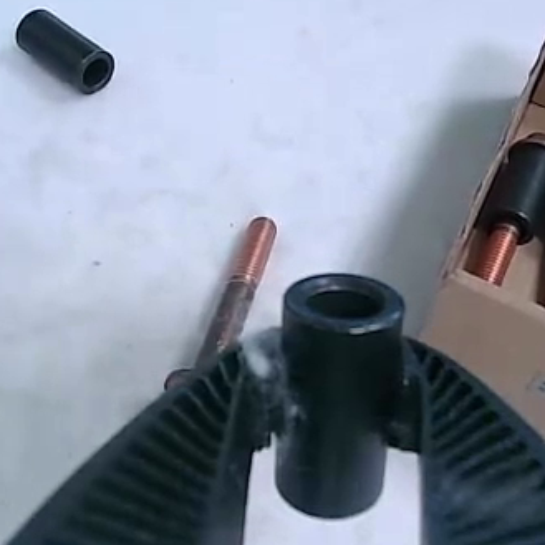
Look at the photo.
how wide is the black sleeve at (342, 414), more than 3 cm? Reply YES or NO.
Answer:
NO
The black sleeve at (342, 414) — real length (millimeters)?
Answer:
At full length, the black sleeve at (342, 414) measures close to 42 mm.
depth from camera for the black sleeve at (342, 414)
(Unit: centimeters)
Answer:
The distance between the lens and the black sleeve at (342, 414) is 12.1 cm.
